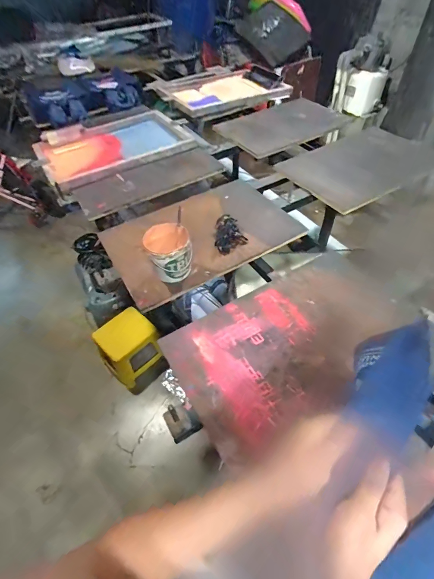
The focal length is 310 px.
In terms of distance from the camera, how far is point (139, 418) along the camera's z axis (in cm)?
160.4

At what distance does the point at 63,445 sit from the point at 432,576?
6.163ft

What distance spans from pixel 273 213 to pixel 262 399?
2.451 feet

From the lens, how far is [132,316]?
1659 millimetres

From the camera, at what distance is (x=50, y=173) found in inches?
55.71

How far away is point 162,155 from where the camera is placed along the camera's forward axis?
1.494m

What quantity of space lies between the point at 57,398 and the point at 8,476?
1.438 ft

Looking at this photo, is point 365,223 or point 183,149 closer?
point 183,149

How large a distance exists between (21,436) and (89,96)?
2076 millimetres

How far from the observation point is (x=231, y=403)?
26.89 inches

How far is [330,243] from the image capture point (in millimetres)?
2333

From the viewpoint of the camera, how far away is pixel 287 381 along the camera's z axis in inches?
27.67

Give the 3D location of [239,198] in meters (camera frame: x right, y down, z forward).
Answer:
(0.082, -0.332, 1.130)

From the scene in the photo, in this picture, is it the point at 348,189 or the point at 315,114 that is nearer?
the point at 348,189

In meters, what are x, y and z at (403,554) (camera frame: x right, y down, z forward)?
(0.296, 0.419, 0.493)

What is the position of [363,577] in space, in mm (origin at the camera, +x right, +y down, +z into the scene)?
(134, 264, 286)

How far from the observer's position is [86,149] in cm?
153.0

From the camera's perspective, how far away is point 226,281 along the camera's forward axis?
1795 mm

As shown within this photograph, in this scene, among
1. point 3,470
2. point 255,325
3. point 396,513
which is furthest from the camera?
point 3,470

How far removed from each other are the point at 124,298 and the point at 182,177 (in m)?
0.740

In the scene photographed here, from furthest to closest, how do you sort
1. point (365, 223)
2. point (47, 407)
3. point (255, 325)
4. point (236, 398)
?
point (365, 223) → point (47, 407) → point (255, 325) → point (236, 398)

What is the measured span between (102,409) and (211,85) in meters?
2.199
